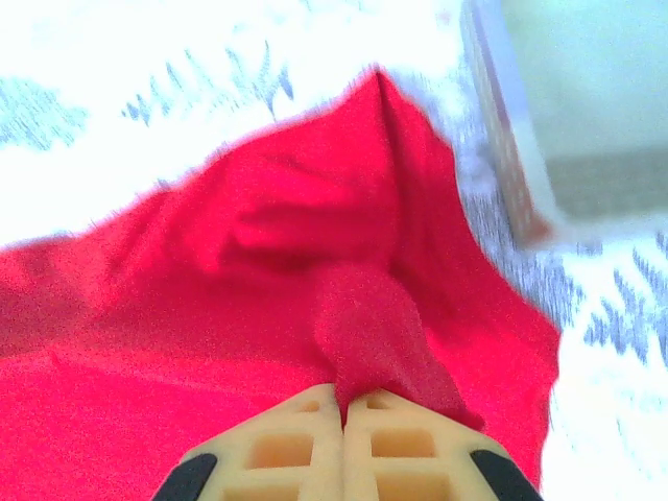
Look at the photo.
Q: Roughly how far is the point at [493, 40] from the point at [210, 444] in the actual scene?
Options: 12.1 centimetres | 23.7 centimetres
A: 23.7 centimetres
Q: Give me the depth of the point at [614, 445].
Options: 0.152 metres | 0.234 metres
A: 0.234 metres
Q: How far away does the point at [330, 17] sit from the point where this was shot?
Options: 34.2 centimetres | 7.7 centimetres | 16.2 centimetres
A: 34.2 centimetres
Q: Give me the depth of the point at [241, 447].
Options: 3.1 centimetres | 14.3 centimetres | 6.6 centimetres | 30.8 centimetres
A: 6.6 centimetres
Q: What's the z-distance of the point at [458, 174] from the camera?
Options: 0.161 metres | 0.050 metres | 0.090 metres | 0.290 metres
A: 0.290 metres
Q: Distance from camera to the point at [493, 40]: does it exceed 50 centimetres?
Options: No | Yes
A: No
